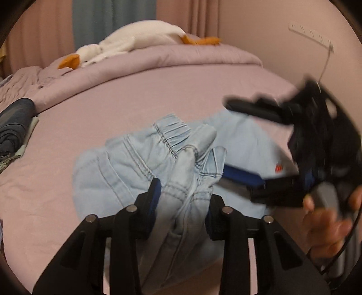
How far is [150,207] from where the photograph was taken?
0.271ft

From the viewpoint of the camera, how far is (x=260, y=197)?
13.3 centimetres

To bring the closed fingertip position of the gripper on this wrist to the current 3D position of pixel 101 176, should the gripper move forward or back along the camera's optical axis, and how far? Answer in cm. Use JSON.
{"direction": "forward", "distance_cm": 2.2}

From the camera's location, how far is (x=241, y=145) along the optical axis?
203 mm

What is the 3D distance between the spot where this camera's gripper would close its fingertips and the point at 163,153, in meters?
0.054

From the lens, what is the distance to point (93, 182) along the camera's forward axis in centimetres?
14.6

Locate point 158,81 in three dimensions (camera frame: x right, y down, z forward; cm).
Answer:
(-7.1, -20.8, 39.2)

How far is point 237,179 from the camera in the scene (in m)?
0.144

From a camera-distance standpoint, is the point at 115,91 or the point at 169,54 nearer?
the point at 115,91

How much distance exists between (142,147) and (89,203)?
0.101 metres

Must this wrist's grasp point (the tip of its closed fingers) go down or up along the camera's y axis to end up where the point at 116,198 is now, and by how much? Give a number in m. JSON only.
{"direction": "down", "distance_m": 0.022}

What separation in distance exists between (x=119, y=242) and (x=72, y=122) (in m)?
0.342

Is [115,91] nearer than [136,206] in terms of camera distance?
No

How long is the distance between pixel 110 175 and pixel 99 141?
0.102 m

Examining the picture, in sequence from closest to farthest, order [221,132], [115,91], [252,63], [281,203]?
[281,203] → [221,132] → [115,91] → [252,63]

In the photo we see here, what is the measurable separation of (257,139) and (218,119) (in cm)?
7.6

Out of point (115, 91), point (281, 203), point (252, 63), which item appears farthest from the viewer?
point (252, 63)

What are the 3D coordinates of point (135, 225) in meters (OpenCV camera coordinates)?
(-0.026, 0.045, 0.068)

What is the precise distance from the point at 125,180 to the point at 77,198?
0.076 meters

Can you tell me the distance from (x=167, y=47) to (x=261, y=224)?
0.687m

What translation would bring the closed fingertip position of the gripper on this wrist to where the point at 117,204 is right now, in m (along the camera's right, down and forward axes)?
(-0.071, 0.027, 0.003)

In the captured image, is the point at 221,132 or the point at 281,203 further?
the point at 221,132

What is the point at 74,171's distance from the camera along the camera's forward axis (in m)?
0.152

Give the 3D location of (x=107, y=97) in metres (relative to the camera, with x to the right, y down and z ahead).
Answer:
(-0.206, -0.142, 0.333)

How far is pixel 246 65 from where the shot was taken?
61.6cm

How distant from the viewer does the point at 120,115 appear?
10.72 inches

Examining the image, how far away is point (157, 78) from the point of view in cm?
41.1
